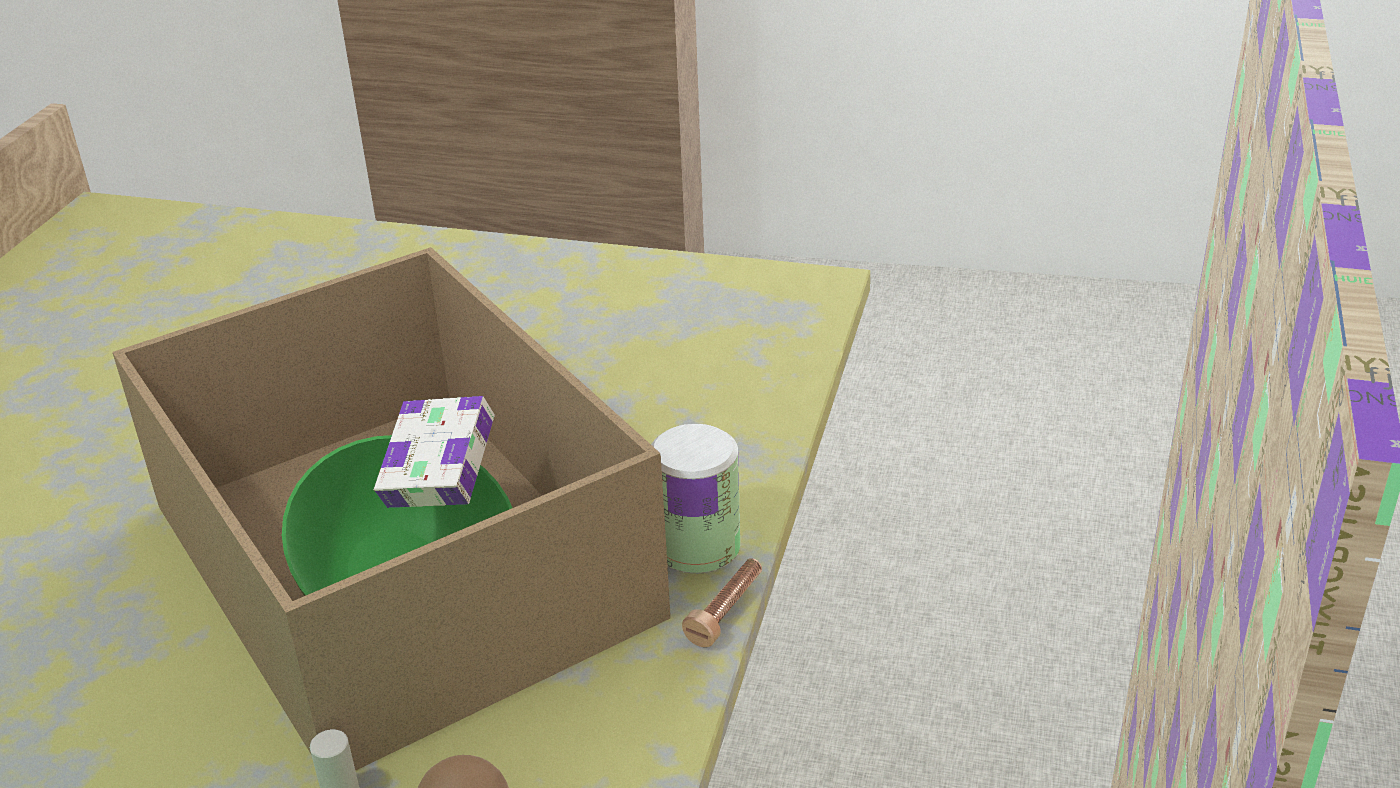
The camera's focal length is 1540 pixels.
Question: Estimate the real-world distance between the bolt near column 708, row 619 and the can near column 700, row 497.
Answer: 0.3 feet.

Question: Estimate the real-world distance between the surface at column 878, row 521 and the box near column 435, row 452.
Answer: 5.5 feet.

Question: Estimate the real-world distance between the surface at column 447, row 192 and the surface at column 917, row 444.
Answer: 3.5 feet.

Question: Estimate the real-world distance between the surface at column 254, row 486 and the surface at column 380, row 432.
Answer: 0.4 feet.

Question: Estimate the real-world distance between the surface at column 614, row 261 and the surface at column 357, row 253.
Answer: 1.0 feet.

